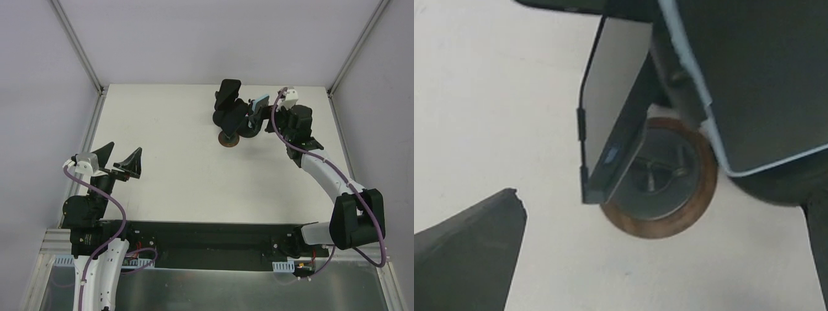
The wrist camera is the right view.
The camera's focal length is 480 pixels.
Is the black phone @ (613,105) positioned to the left or right of the gripper in this frame?
left
Which side would I find the light blue case @ (798,14) on relative to my fingers, left or right?
right
Still short of the light blue case @ (798,14) after the jaws advance 69mm straight ahead? Return a boolean.
false
Camera distance of the black phone @ (613,105)? No need to be exact.
235mm
